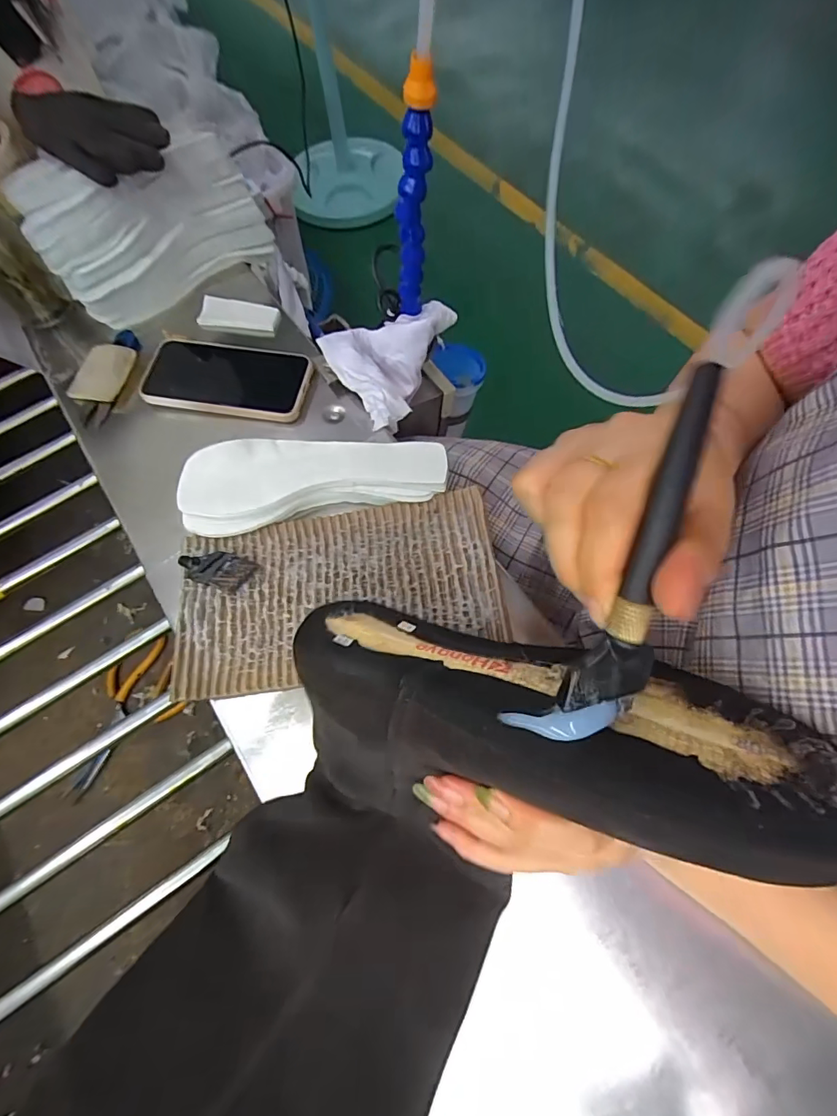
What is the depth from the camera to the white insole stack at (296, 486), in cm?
41.3
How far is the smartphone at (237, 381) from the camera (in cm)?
48.0
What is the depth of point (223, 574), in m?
0.386
